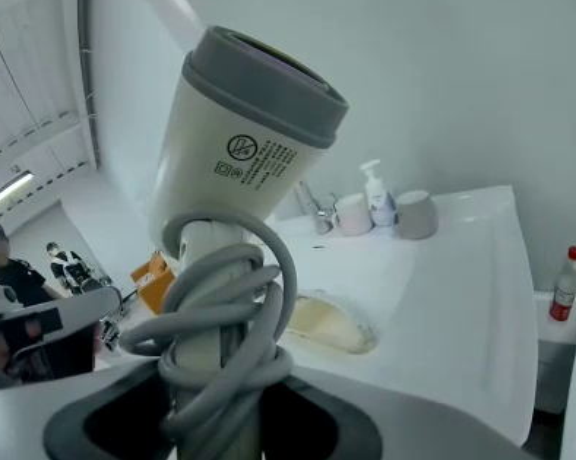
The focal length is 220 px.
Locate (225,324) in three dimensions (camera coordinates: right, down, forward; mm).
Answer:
(-23, 37, 79)

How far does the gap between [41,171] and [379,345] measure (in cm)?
445.0

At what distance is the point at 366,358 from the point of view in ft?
0.994

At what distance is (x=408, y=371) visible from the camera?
10.09 inches

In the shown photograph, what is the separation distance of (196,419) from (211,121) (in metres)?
0.116

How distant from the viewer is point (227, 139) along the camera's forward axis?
88mm

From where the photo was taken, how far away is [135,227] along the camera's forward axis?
3.189 m

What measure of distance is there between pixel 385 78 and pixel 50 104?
3.019 metres

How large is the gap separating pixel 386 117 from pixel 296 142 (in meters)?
0.693

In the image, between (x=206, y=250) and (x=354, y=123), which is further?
(x=354, y=123)

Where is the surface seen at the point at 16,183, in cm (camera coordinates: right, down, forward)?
(-306.4, -71.3, 133.2)

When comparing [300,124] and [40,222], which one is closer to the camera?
[300,124]

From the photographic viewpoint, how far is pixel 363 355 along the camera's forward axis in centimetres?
30.9

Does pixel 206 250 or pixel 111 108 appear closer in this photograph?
pixel 206 250

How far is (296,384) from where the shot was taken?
0.072m

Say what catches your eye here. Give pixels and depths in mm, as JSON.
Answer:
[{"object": "hair dryer", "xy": [239, 138], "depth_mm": 89}]

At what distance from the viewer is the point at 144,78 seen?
97.8 cm

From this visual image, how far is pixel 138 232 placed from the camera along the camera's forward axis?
3.203m
